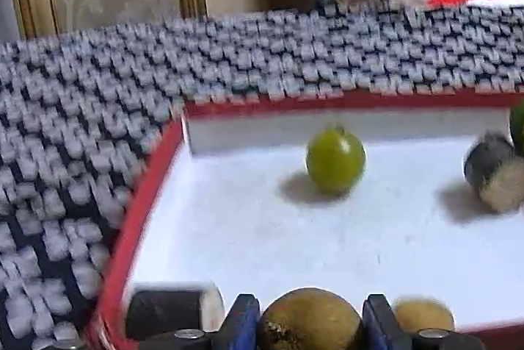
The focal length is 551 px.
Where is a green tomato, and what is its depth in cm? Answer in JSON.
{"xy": [334, 159], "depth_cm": 30.8}
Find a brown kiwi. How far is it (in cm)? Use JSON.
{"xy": [310, 335], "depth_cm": 13.6}
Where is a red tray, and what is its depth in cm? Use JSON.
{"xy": [140, 202], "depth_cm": 27.1}
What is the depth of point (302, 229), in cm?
29.6
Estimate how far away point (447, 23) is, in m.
0.600
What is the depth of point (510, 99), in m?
0.355
